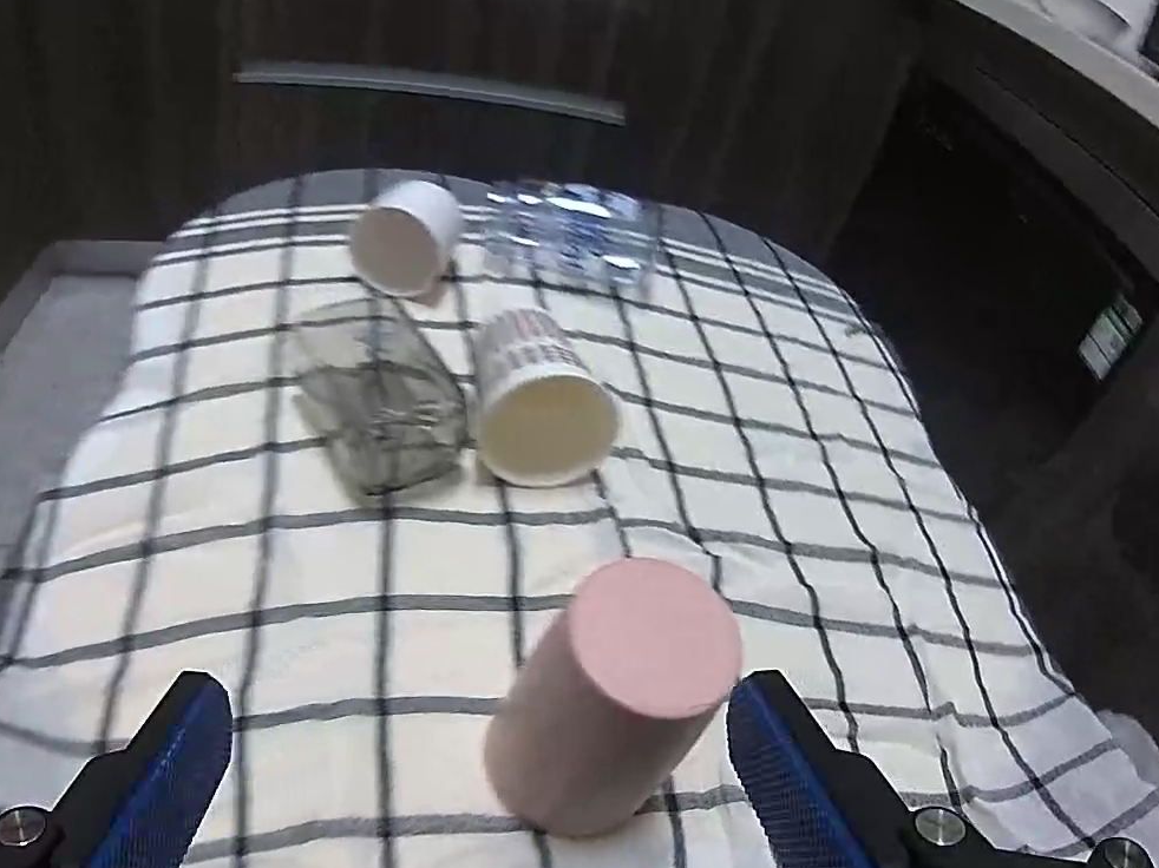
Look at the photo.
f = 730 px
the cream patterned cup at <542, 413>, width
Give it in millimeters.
69 mm.
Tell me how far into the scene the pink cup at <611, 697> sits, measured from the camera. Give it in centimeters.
20 cm.
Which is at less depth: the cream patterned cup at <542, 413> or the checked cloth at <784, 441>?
The cream patterned cup.
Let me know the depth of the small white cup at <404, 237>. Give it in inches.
18 in.
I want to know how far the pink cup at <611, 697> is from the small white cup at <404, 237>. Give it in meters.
0.35 m.
